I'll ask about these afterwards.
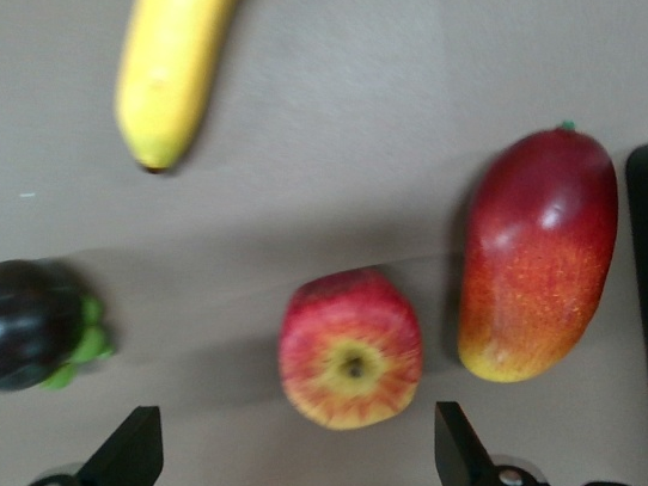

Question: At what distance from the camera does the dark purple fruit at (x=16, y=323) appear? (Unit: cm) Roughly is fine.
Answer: About 21 centimeters.

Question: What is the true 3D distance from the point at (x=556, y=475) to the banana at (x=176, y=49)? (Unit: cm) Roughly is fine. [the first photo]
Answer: About 30 centimeters.

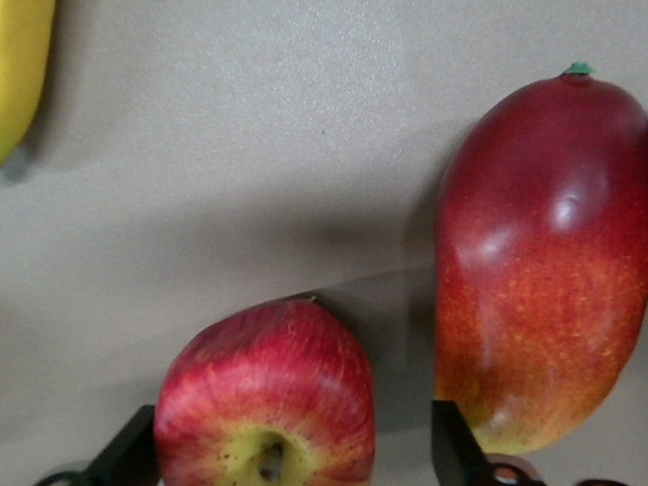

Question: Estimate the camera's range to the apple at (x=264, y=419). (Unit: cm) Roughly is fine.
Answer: About 12 centimeters.

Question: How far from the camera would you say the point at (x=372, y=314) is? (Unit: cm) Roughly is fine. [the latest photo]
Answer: About 18 centimeters.

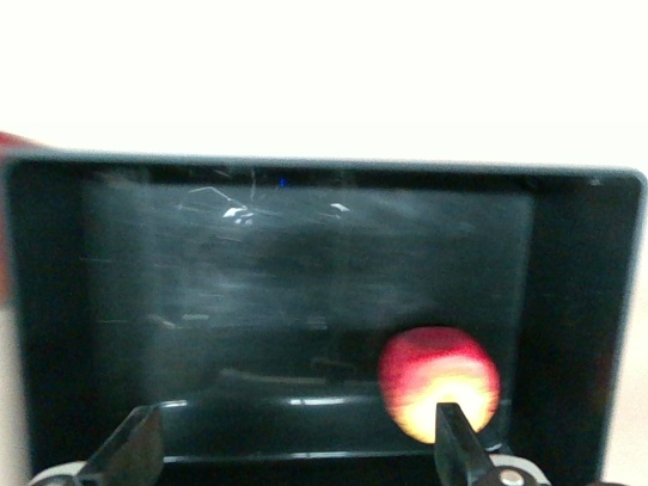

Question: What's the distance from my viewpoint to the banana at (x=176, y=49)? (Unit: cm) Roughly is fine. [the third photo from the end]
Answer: About 20 centimeters.

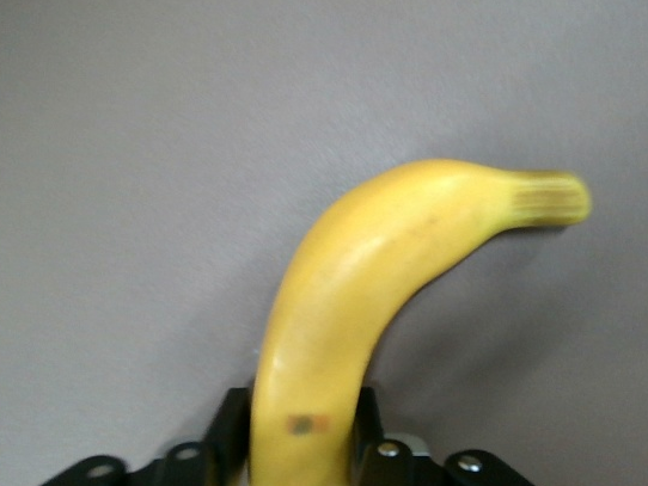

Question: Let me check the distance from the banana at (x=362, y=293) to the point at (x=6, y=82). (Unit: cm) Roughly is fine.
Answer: About 16 centimeters.

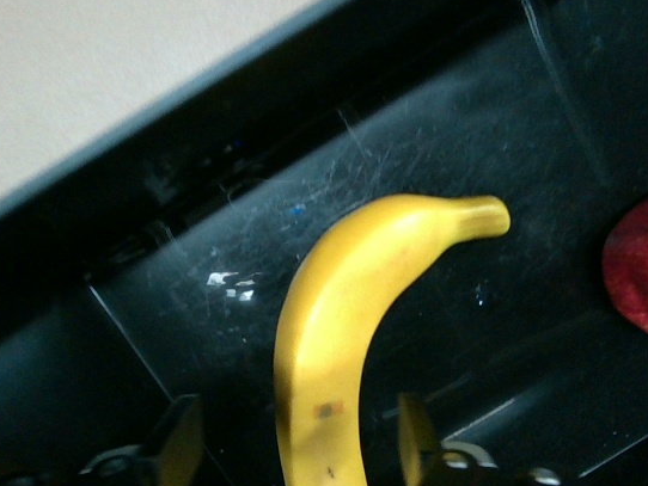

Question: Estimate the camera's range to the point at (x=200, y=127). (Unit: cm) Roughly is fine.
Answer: About 13 centimeters.

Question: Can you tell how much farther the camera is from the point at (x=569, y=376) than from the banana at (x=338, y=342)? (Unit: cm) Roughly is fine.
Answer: About 6 centimeters.

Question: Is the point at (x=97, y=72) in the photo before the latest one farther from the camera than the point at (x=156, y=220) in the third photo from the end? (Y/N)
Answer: N.

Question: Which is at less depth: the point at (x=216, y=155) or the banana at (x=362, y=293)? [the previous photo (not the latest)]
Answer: The banana at (x=362, y=293).

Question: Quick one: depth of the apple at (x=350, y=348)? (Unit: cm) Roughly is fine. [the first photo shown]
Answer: About 19 centimeters.

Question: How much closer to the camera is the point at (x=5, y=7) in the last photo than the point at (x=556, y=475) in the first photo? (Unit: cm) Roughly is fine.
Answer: 8 centimeters.

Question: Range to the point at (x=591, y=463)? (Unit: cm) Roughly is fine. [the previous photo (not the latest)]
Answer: About 16 centimeters.

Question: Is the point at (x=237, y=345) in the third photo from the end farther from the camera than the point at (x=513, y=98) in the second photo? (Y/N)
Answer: Y.

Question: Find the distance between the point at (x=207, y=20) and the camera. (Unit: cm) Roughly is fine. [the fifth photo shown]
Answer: About 20 centimeters.

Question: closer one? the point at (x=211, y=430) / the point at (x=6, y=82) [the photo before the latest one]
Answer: The point at (x=211, y=430).

